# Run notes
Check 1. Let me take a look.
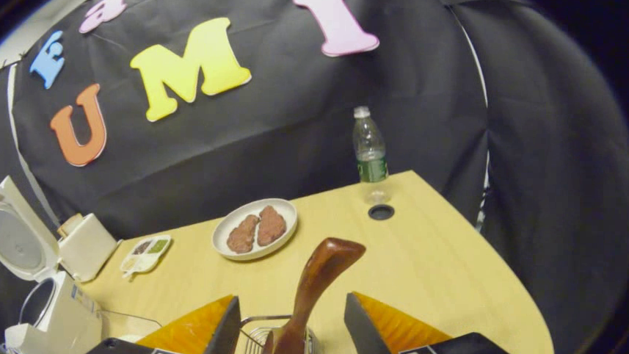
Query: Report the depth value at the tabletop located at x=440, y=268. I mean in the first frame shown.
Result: 11.1 inches
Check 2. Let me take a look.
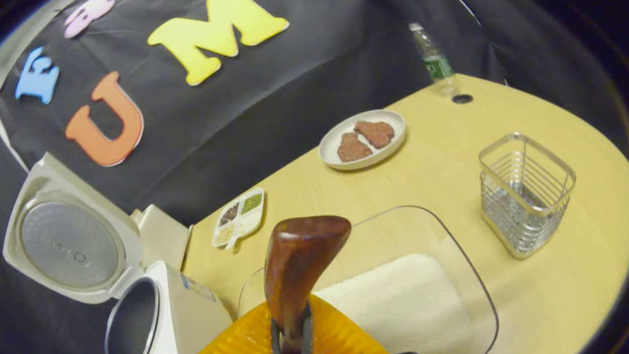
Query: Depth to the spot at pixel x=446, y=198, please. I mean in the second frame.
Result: 11.7 inches
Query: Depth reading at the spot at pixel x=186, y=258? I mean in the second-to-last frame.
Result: 17.9 inches
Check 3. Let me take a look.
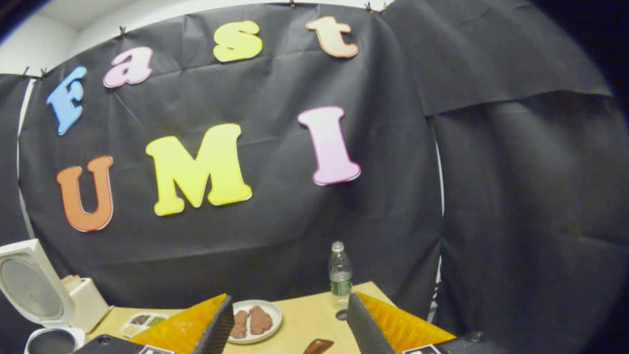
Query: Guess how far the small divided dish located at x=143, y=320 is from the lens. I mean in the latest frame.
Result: 18.2 inches
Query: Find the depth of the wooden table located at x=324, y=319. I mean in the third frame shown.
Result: 20.2 inches
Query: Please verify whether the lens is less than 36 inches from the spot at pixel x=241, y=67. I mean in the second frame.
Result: Yes
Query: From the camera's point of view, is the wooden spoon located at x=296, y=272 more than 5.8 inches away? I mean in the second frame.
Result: No
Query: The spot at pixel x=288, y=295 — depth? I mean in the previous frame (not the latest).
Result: 3.6 inches
